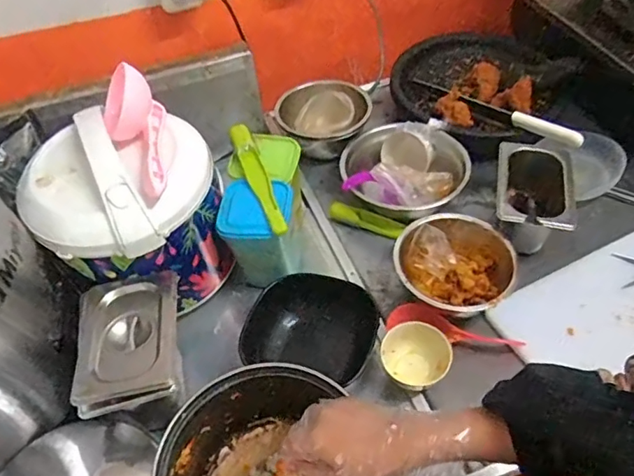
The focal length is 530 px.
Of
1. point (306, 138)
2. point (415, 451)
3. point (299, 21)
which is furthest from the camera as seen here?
point (299, 21)

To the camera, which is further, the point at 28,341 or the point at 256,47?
the point at 256,47

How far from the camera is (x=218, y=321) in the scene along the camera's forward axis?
0.828 meters

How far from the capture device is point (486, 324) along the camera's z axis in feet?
2.437

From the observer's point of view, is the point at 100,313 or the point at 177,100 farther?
the point at 177,100

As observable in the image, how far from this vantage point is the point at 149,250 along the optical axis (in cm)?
67.1

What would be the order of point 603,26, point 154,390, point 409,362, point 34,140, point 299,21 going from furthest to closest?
point 299,21
point 603,26
point 34,140
point 409,362
point 154,390

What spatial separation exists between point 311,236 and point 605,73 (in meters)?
0.623

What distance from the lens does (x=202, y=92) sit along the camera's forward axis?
0.979 m

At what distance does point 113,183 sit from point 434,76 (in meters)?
0.702

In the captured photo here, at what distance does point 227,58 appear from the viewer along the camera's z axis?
919mm

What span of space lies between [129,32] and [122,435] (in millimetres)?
777

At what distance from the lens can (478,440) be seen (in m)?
0.446

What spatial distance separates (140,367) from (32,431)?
7.72 inches

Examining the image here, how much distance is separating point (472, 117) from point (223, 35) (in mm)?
512

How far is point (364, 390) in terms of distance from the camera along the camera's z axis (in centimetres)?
72.3

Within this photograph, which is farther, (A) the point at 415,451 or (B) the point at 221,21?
(B) the point at 221,21

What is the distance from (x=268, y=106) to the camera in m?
1.385

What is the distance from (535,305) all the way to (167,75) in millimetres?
681

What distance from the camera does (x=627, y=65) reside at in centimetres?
95.6

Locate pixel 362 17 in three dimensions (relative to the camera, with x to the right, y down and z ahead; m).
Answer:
(0.098, -0.463, 1.167)

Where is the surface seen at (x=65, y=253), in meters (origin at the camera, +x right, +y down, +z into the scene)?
(-0.312, 0.020, 0.673)

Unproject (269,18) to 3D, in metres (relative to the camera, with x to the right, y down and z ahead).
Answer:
(-0.102, -0.472, 1.199)
